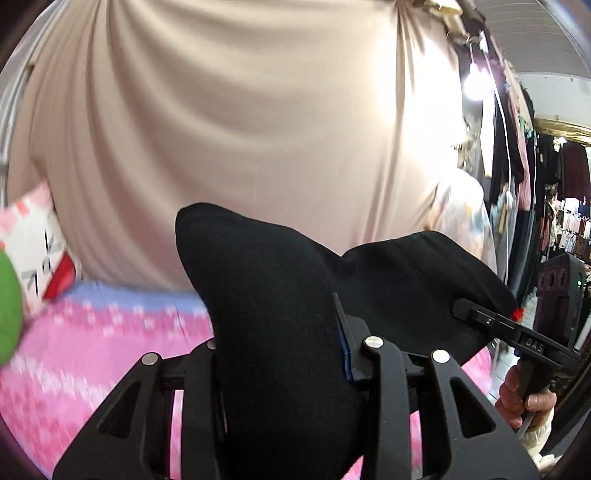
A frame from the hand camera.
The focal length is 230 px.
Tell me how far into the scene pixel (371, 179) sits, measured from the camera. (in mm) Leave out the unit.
656
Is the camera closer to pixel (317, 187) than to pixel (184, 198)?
Nope.
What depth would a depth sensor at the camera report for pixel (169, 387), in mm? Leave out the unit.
64
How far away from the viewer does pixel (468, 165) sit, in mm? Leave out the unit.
758
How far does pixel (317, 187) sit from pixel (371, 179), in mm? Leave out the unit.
180
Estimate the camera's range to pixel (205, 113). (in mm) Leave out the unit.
452
